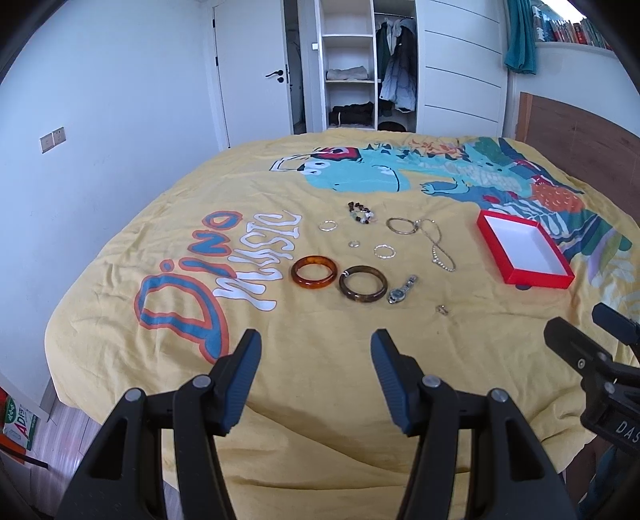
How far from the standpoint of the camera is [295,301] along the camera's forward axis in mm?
352

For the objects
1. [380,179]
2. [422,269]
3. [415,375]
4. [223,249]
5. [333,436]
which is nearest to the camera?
[415,375]

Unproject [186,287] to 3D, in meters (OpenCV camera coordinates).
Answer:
(-0.221, 0.030, 0.375)

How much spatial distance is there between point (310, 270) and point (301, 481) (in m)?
0.311

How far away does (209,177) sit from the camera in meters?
0.836

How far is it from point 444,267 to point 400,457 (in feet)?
1.060

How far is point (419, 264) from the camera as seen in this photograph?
0.411m

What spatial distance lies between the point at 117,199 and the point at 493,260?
1775 mm

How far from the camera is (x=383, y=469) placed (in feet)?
0.585

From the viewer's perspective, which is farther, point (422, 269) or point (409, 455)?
point (422, 269)

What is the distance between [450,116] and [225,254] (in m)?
1.761

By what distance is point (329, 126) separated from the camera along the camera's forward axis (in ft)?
5.317

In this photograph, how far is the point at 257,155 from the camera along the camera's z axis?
0.965 meters

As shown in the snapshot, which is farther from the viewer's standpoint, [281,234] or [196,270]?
[281,234]

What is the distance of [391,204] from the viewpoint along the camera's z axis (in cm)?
56.6

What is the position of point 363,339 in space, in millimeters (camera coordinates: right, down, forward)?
(59, 88, 299)

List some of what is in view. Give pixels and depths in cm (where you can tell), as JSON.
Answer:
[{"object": "bead bracelet", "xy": [361, 213]}, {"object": "amber bangle", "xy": [315, 271]}, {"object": "watch", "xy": [401, 289], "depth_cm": 36.6}, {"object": "dark brown bangle", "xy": [363, 285]}, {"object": "white door", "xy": [251, 75], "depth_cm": 155.6}, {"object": "chain necklace", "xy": [438, 248]}]

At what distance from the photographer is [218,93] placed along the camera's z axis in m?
1.810
